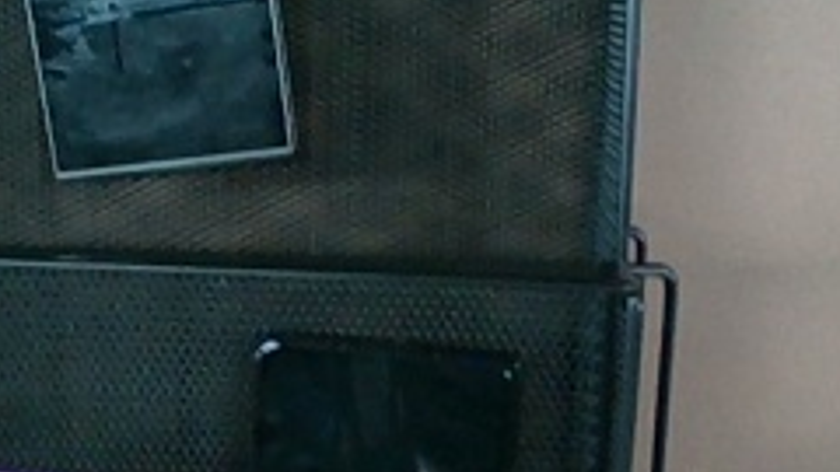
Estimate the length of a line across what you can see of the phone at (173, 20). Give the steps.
Physical size ~ 7.2 cm
Edges: (34, 38), (277, 8)
Size in the image = sqrt((277 - 34)**2 + (38 - 8)**2) = 245 px
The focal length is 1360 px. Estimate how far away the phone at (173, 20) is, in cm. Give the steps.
Distance = focal length * physical size / size in the image = 1360 * 7.2 / 245 = 40.0 cm
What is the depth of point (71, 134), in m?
0.40
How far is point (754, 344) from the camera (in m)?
0.49
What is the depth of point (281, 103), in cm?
39.9
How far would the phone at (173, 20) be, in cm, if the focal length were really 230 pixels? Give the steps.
Distance = focal length * physical size / size in the image = 230 * 7.2 / 245 = 6.8 cm
